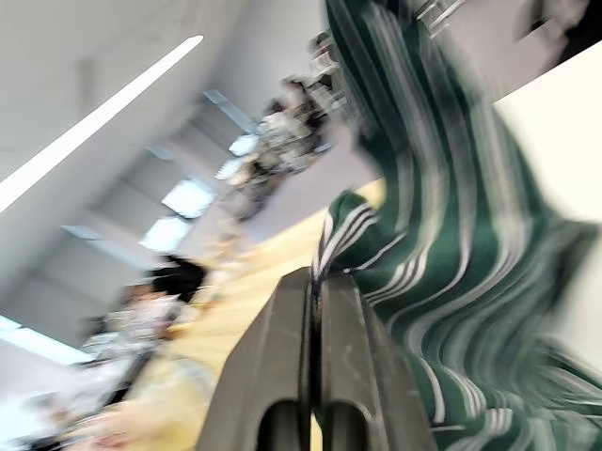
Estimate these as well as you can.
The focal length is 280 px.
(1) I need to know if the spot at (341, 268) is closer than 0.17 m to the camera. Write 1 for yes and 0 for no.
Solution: 1
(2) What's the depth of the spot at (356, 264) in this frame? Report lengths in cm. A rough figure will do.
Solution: About 9 cm from the camera.
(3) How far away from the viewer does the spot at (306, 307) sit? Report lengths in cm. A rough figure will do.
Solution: Maybe 7 cm.
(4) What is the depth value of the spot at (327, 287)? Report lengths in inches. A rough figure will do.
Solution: Estimated at 3 in.
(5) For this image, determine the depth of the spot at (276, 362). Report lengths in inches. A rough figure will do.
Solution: Approximately 2 in.
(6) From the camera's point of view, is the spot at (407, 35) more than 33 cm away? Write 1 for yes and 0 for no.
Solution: 0
